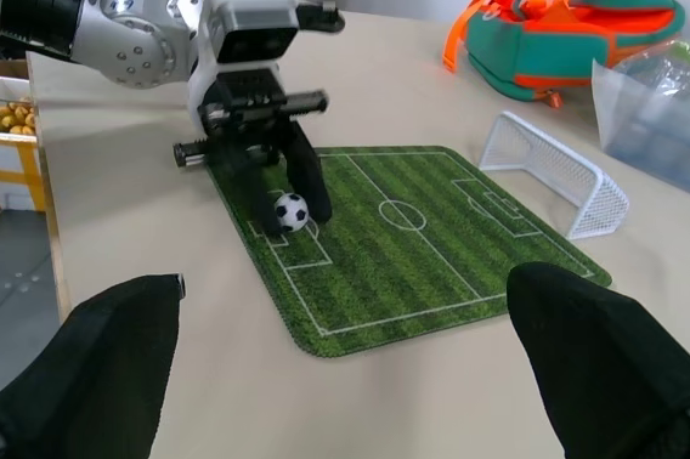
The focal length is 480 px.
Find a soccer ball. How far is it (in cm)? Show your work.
Pixel: (290, 205)
Edges: (291, 194), (291, 231)
Apparent size = 231 - 194 = 37 px
True size ≈ 2.1 cm
Distance = focal length × true size / apparent size = 480 × 2.1 / 37 = 27.2 cm
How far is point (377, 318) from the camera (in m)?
0.243
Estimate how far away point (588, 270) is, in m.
0.322
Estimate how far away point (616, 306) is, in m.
0.072
